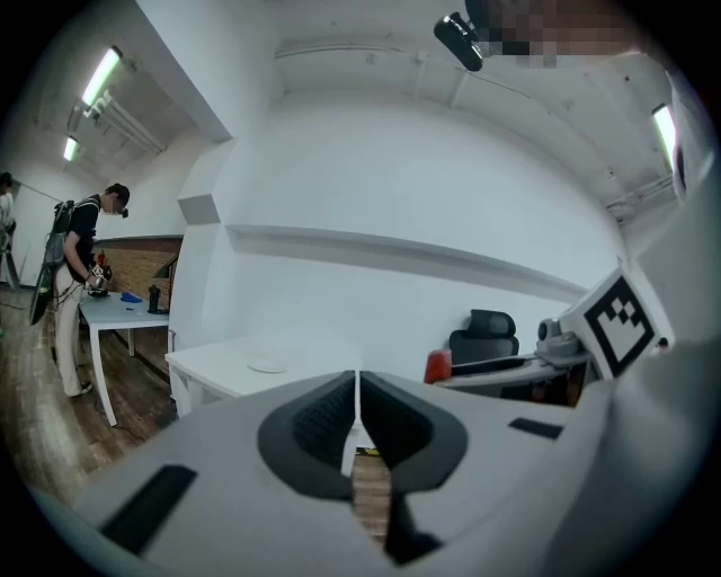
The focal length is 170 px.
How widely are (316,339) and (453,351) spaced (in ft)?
2.84

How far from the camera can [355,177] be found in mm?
953

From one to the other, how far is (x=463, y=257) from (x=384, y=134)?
3.412 feet

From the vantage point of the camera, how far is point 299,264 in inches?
42.66

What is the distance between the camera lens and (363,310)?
1.06 metres

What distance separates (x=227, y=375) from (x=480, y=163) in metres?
1.94

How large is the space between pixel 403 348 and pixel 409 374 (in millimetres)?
184

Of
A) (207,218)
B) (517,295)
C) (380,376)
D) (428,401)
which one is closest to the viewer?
(428,401)

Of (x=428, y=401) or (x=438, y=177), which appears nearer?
(x=428, y=401)

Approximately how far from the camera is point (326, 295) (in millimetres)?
1064

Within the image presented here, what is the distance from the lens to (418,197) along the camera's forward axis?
0.94 metres

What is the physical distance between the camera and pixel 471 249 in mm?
919

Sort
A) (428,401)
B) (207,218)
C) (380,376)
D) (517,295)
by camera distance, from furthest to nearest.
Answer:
1. (517,295)
2. (207,218)
3. (380,376)
4. (428,401)

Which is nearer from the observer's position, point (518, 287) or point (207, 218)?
point (207, 218)

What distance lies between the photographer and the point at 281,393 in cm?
7.1

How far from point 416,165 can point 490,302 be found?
109.5 centimetres

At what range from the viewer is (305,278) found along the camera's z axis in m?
1.07

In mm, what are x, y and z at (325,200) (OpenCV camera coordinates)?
(-215, -537, 949)

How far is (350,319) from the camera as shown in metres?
1.05

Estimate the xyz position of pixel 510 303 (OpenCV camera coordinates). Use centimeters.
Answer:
(116.1, 11.7, 106.1)

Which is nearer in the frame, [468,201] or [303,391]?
[303,391]

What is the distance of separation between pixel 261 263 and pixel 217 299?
411 mm

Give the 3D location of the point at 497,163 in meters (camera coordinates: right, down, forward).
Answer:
(1.089, -0.995, 0.950)
